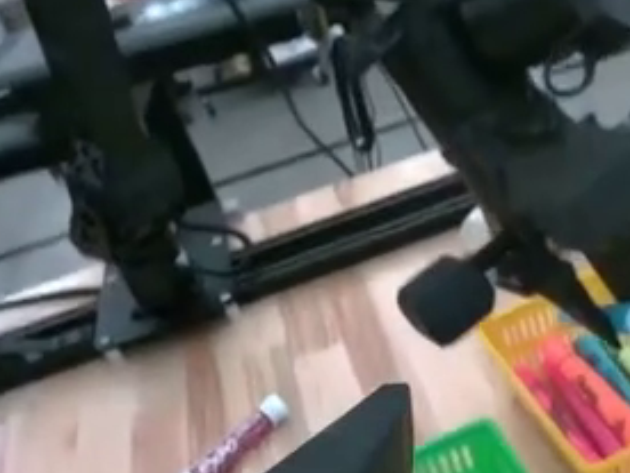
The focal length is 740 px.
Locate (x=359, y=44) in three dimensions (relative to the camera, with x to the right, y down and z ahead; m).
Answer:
(0.022, -0.089, 0.354)

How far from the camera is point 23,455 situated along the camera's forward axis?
24.45 inches

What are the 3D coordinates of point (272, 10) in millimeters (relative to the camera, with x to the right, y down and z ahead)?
(-51, -307, 1066)

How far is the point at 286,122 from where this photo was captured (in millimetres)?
3243

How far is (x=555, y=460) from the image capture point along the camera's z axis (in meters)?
0.436

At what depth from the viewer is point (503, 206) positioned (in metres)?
0.346

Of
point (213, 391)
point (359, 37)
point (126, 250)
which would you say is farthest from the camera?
point (126, 250)

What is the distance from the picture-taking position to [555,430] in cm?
38.9

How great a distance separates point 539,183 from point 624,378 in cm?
19.2

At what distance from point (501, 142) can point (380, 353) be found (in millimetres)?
285

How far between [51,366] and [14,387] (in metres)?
0.036

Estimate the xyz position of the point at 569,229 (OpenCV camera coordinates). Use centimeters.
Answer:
(11.4, -0.4, 31.9)

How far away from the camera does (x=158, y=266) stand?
686 millimetres

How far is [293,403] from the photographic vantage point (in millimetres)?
569

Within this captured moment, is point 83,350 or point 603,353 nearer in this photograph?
point 603,353

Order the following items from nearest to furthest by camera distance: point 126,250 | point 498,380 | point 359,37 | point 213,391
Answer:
point 359,37 < point 498,380 < point 213,391 < point 126,250

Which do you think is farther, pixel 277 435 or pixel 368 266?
pixel 368 266

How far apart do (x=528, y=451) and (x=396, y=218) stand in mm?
320

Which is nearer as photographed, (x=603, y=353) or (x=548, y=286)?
(x=548, y=286)

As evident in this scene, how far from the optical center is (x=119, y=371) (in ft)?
2.226

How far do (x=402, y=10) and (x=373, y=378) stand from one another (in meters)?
0.307

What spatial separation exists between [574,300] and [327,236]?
37.5 cm

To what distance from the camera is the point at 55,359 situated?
699 millimetres
